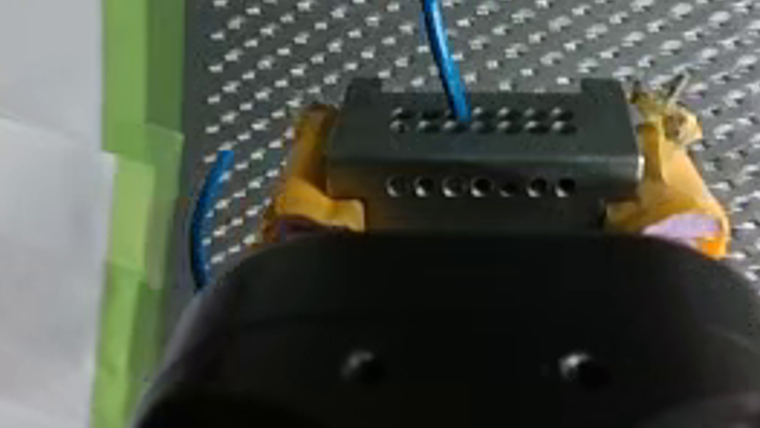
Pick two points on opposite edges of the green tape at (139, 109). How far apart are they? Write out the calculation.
True size ≈ 5.0 cm
Edge pixels: (101, 109), (179, 111)
Apparent size = √((179 − 101)² + (111 − 109)²) = 78 px
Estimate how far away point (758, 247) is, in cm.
49.5
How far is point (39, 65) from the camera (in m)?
0.524
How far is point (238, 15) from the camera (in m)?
0.491
